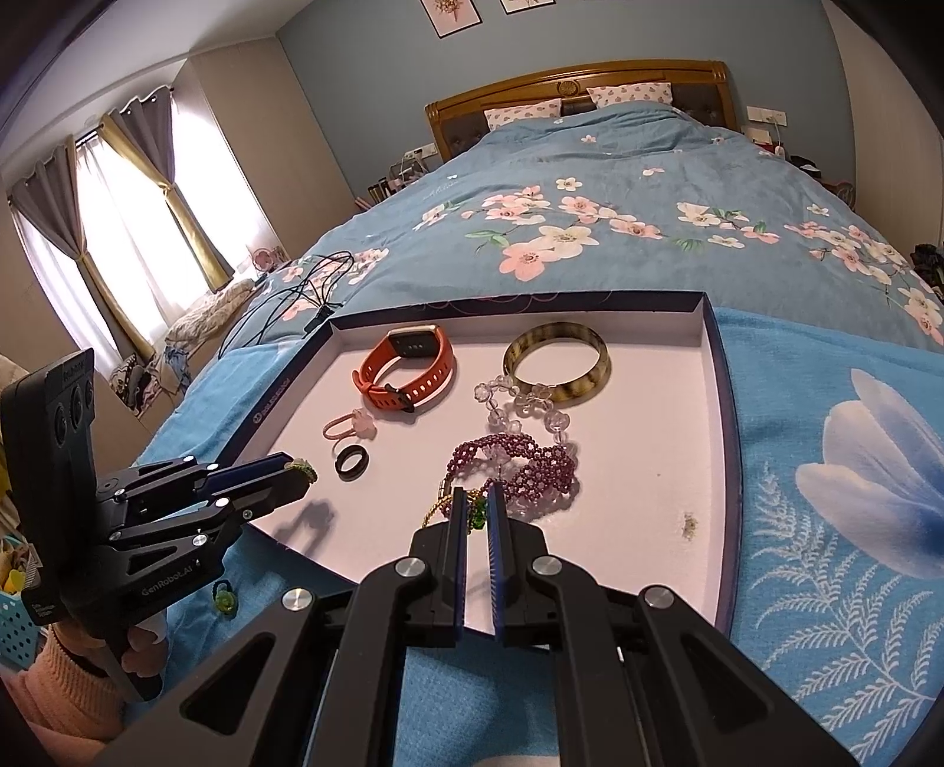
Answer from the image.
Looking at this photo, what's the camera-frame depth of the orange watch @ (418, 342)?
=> 9.7 inches
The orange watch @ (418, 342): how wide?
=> 2.6 inches
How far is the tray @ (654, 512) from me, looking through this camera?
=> 5.2 inches
